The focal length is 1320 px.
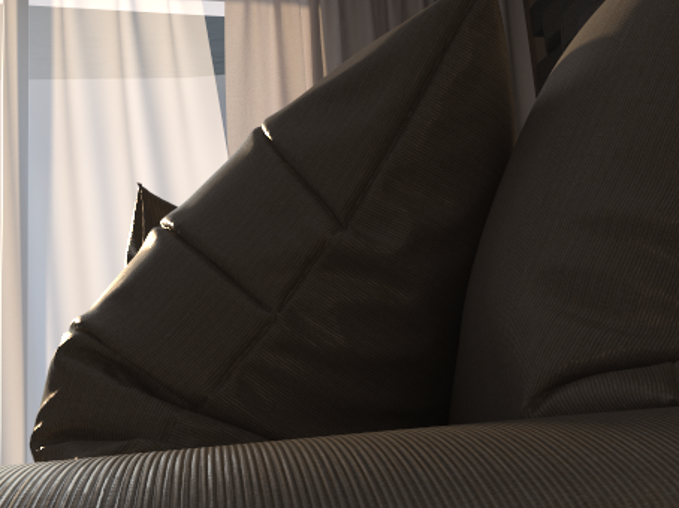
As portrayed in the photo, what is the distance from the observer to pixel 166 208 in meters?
1.49

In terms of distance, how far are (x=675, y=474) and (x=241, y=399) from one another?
62cm

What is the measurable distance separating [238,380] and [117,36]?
310 centimetres

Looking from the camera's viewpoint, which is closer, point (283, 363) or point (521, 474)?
point (521, 474)

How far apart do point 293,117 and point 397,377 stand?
0.78 ft

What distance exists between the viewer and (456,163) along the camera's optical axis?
42.6 inches

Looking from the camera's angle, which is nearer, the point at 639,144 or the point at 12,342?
the point at 639,144

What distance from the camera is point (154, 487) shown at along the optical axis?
1.70 ft

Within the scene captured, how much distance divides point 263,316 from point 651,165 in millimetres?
345

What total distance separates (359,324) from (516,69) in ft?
10.8

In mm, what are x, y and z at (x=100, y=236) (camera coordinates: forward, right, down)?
(3893, -670, -51)

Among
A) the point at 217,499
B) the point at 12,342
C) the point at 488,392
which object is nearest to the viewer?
the point at 217,499

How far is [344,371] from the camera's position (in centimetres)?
109

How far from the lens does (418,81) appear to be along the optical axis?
1.07m

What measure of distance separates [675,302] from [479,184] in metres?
0.28

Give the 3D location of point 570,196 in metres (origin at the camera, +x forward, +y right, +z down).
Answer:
(0.92, 0.16, -0.04)

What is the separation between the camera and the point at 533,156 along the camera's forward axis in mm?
990

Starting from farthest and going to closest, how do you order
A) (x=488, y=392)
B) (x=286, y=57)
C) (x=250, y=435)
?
(x=286, y=57) > (x=250, y=435) > (x=488, y=392)

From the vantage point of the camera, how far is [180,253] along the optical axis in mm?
1131

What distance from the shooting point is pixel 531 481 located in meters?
0.49

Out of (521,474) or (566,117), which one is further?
(566,117)

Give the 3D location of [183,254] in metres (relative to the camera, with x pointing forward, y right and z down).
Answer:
(1.13, -0.13, 0.00)

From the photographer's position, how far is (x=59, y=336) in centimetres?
378
